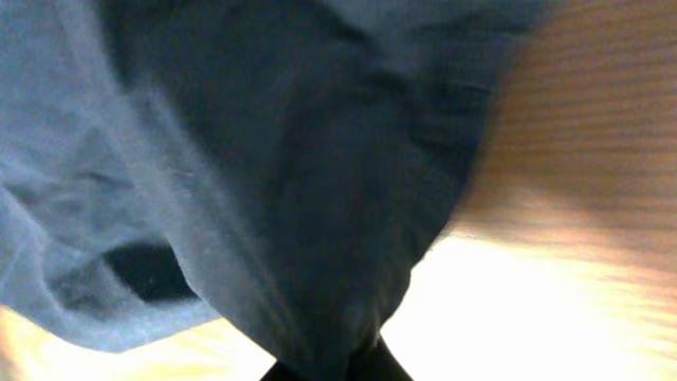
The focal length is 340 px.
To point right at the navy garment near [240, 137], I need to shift 3.5 cm to the left and 3.6 cm up.
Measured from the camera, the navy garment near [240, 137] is 12.7 cm away.
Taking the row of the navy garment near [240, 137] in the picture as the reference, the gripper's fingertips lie below it.
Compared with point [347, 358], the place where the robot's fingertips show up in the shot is higher.
